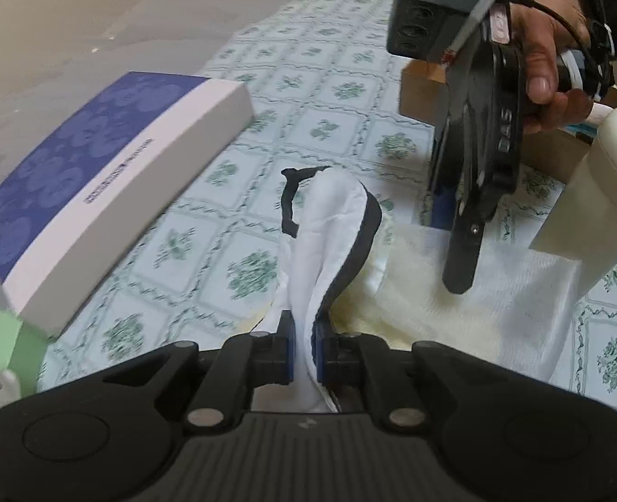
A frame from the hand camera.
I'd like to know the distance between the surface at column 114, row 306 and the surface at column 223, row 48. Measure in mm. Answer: approx. 516 mm
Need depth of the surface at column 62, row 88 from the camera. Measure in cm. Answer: approx. 61.0 cm
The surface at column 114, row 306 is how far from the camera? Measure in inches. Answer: approx. 11.2 in
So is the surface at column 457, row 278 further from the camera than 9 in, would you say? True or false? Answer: false
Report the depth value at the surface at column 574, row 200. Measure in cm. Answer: approx. 16.4 cm
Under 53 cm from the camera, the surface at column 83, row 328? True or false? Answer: true
